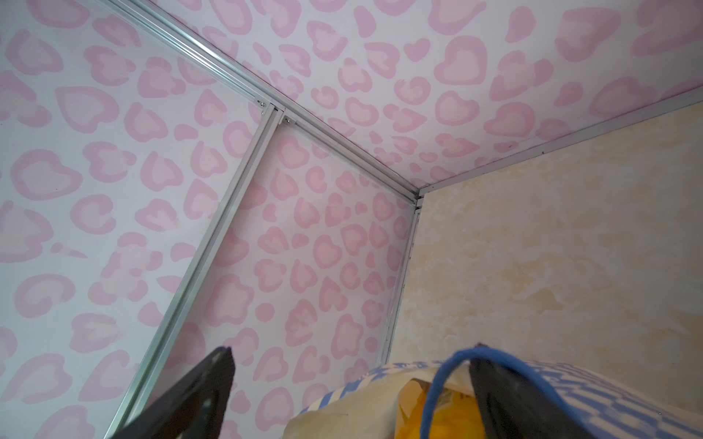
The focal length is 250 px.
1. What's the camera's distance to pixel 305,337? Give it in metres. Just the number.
0.514
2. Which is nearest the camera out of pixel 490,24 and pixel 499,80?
pixel 490,24
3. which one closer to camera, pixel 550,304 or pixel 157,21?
pixel 550,304
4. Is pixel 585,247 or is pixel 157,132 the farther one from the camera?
pixel 157,132
